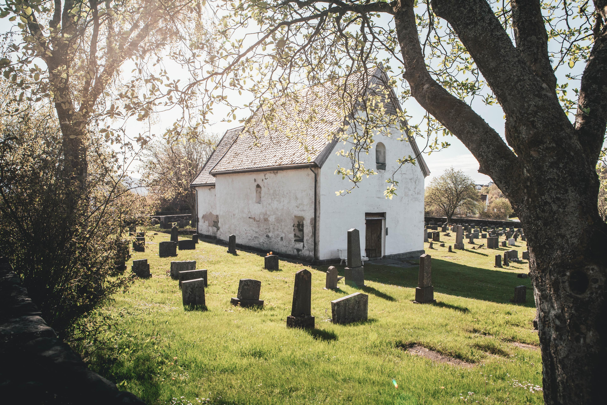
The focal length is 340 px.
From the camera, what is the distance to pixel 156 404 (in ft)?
11.6

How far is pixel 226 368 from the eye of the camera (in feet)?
14.6

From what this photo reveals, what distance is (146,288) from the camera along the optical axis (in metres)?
9.19

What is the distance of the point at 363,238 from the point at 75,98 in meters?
13.3

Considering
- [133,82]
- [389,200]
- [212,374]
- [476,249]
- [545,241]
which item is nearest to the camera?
[545,241]

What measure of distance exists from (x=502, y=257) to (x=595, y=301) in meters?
22.2

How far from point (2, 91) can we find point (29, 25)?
1733 millimetres

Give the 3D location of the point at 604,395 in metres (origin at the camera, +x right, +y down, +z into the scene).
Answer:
(2.11, 1.35, 2.36)

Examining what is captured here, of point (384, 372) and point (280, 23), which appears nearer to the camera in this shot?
point (384, 372)

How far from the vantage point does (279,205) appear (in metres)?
17.2

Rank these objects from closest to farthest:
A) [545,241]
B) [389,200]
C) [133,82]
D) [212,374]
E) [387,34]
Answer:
[545,241] → [212,374] → [133,82] → [387,34] → [389,200]

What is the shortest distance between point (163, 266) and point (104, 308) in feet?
20.7

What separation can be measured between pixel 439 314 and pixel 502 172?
6120mm

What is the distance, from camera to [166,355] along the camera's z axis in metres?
4.78

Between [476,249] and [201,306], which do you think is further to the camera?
[476,249]

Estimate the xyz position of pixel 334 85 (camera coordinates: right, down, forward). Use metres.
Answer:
(0.67, -2.52, 7.26)

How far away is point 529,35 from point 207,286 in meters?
9.23

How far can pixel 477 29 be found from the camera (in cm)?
309

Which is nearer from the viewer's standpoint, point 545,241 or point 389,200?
point 545,241

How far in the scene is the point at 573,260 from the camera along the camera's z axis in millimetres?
2463

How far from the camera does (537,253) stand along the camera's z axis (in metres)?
2.69

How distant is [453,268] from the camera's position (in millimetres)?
16812

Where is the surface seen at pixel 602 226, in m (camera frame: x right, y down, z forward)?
(2.22, 0.18, 2.50)
